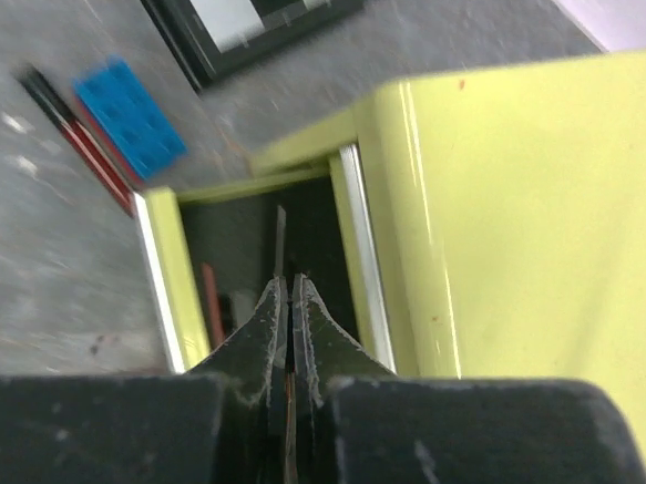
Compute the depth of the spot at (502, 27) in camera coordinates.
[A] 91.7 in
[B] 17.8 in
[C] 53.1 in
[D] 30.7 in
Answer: [B]
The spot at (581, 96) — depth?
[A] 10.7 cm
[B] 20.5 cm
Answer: [B]
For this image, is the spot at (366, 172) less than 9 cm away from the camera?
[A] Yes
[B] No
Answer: [B]
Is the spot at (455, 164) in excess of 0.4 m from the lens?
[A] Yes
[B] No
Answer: [B]
